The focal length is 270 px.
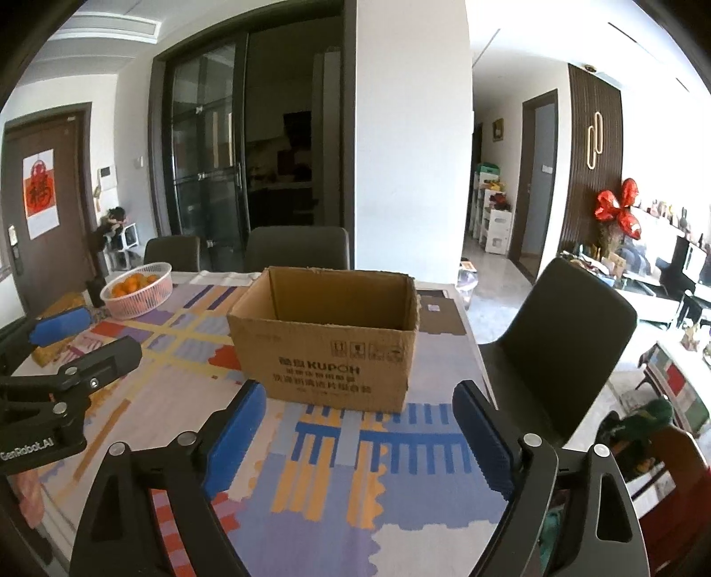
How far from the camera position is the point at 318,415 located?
0.36 metres

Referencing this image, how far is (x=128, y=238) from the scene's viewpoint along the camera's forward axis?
62.09 inches

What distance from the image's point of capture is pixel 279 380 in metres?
0.35

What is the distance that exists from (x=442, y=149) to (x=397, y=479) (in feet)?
4.53

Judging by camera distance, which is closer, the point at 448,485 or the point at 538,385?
the point at 448,485

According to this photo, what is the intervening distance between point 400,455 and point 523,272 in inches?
125.96

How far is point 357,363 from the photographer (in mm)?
312

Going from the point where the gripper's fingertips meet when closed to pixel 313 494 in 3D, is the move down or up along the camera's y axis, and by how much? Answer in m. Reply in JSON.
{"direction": "down", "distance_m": 0.178}

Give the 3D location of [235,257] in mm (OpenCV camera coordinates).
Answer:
(-890, -349, 1803)

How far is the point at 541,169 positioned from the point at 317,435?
3.63 metres

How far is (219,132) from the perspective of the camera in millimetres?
1348

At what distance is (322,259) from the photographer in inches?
33.93

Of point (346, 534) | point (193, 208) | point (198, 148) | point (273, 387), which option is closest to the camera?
point (346, 534)

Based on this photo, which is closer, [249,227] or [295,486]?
[295,486]

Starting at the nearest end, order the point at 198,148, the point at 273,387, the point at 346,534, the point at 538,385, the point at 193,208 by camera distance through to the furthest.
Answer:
1. the point at 346,534
2. the point at 273,387
3. the point at 538,385
4. the point at 198,148
5. the point at 193,208

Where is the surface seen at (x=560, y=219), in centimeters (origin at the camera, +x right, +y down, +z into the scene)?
(177.3, -76.5, 185.9)

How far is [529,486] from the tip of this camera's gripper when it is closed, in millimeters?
91

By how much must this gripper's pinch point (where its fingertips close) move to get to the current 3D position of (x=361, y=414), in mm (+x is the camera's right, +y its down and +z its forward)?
(2, 115, 232)

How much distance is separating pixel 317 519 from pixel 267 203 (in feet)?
8.72

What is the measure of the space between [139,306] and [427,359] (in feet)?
2.37

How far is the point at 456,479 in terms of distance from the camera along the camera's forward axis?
0.27 metres

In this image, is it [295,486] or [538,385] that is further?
[538,385]

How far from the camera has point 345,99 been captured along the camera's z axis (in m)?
1.09

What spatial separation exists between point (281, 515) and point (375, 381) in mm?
199

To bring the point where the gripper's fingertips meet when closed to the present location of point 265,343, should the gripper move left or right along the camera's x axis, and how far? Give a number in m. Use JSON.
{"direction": "left", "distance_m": 0.115}

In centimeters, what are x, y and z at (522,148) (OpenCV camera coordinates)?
(198.0, -191.1, 249.6)

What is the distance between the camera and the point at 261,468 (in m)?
0.28
